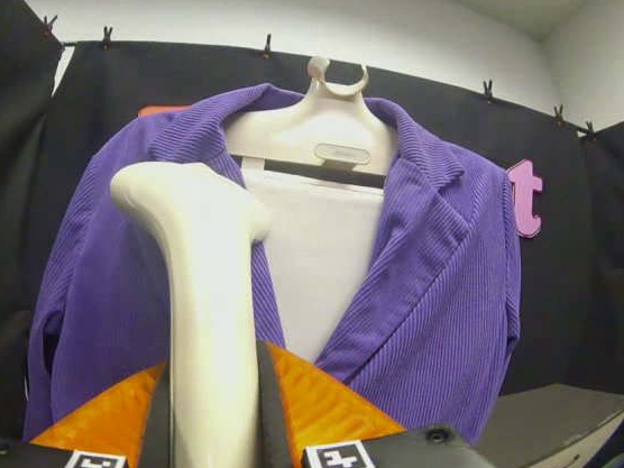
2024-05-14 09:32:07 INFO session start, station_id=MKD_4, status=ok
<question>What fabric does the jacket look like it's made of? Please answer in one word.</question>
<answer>Corduroy</answer>
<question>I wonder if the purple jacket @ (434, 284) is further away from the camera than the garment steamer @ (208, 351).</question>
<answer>Yes.</answer>
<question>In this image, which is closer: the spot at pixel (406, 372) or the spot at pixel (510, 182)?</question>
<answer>spot at pixel (406, 372)</answer>
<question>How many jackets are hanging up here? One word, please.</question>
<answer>One</answer>
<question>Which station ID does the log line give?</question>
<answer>The station ID is MKD_4.</answer>
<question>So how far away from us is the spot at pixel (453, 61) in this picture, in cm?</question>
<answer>177</answer>
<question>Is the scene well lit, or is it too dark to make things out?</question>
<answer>The scene is well lit and things are easy to make out.</answer>
